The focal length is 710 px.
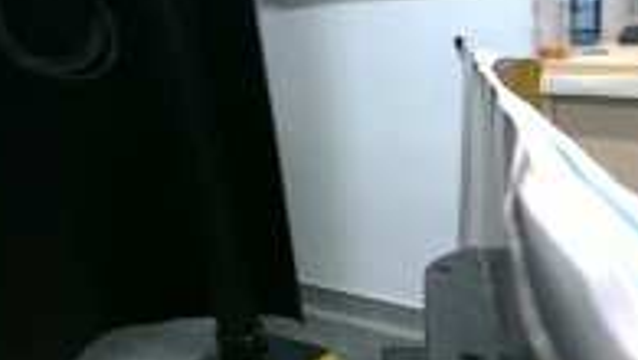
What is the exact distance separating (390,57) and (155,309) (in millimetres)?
920

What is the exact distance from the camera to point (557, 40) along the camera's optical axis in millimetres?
1475

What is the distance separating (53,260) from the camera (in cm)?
173.1

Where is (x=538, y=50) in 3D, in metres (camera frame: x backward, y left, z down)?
(-1.475, -0.461, -0.272)

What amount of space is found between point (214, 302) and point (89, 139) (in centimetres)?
48.6

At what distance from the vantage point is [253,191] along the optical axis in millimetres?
1736

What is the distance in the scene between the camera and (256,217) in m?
1.760

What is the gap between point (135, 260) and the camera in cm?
189.9

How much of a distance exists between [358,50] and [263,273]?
59.3cm

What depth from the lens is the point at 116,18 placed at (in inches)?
66.00

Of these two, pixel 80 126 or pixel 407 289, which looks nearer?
pixel 80 126

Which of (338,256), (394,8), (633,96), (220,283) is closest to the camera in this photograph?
(633,96)

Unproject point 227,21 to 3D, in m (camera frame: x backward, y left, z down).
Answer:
(-1.608, 0.184, -0.332)

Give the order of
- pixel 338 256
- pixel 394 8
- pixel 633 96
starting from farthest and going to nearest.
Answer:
pixel 338 256 > pixel 394 8 > pixel 633 96

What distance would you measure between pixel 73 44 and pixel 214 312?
0.706 metres

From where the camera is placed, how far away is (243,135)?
169.4 centimetres

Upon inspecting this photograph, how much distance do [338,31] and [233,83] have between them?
0.935ft

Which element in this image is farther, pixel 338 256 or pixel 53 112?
pixel 338 256

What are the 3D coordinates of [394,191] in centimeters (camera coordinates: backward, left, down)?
(-180.4, -19.4, 3.0)

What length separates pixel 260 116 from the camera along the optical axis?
5.419ft

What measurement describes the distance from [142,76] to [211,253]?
43.4 cm

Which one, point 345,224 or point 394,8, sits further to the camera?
point 345,224

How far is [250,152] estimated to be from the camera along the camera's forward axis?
1.698m
